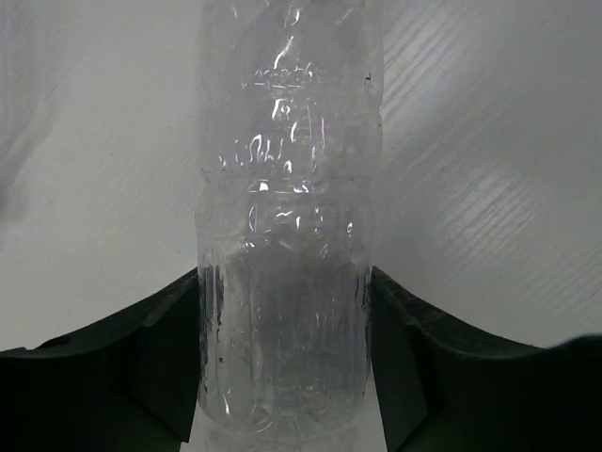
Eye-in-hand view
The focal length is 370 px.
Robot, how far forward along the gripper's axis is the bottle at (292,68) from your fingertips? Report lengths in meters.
0.052 m
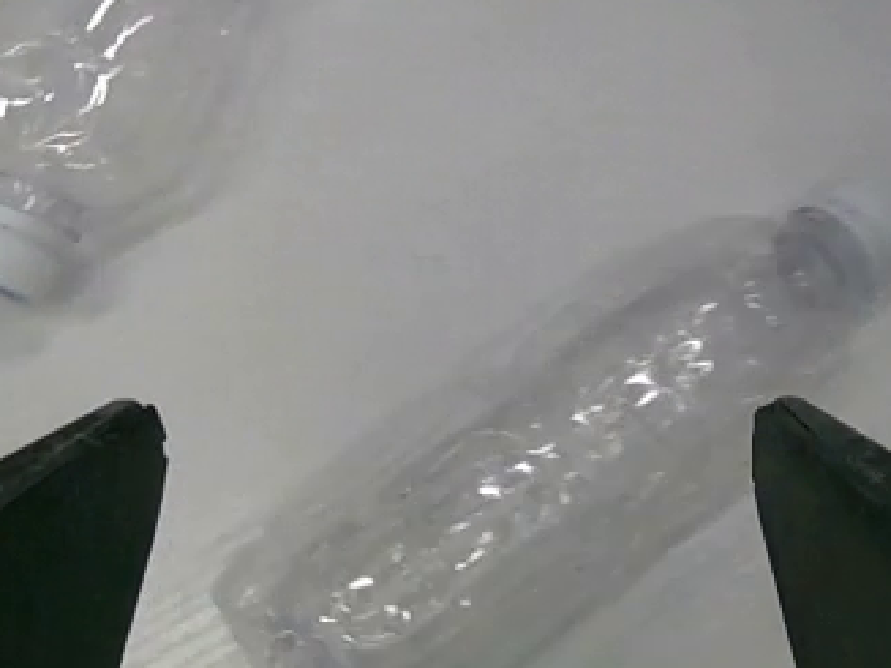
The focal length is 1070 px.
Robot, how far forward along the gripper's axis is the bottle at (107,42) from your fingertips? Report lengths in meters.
0.177 m
